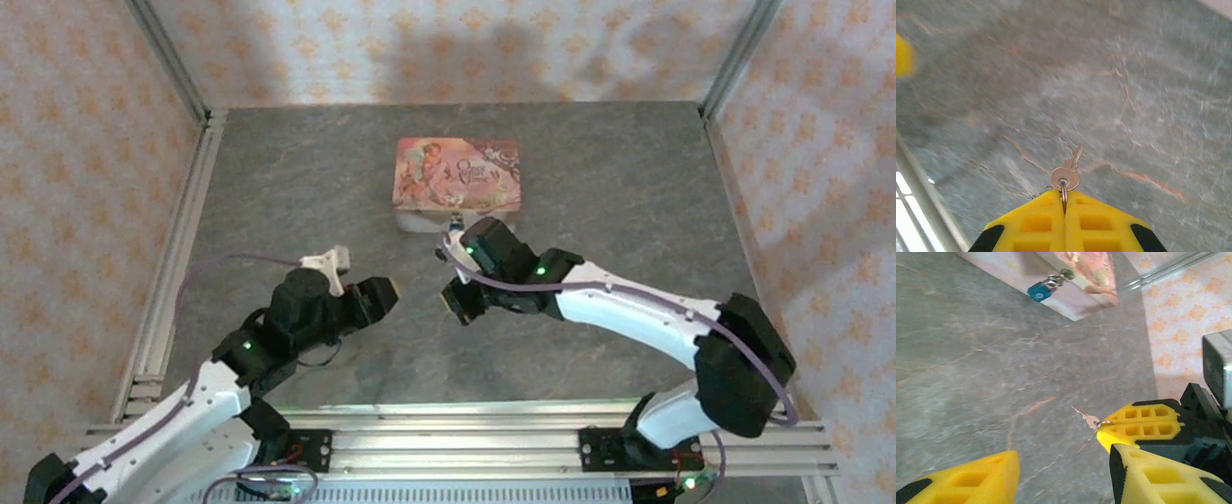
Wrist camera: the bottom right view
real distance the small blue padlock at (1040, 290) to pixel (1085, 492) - 0.315 m.
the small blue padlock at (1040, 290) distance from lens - 0.282 m.
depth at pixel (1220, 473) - 0.142 m.
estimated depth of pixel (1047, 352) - 0.319 m.
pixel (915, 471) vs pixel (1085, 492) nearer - Pixel (915, 471).
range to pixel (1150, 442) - 0.150 m.
